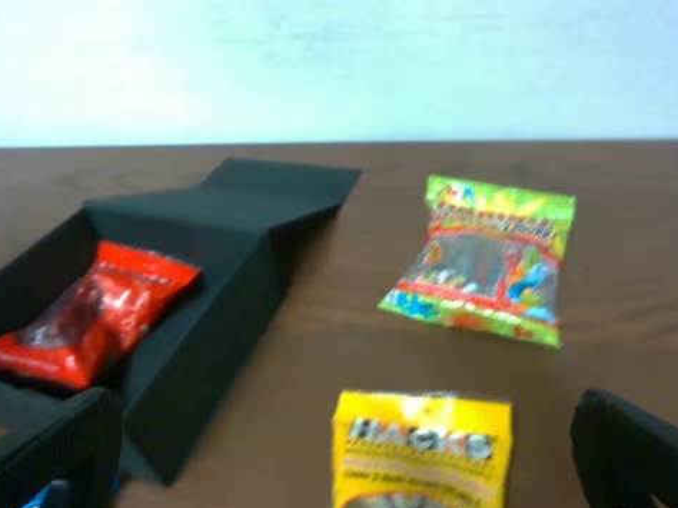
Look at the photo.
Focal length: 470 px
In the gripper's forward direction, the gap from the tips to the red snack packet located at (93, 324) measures 23.2 cm.
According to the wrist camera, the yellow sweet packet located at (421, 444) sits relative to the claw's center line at 15.2 cm down.
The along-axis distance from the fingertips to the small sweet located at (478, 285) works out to 25.2 cm.
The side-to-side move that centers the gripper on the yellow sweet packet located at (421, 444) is 4.6 cm right.
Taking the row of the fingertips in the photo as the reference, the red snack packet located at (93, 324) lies above it.
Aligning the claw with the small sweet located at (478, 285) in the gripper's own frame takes 10.4 cm right and 10.2 cm down.
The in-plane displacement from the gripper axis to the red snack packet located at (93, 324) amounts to 19.8 cm left and 12.7 cm down.
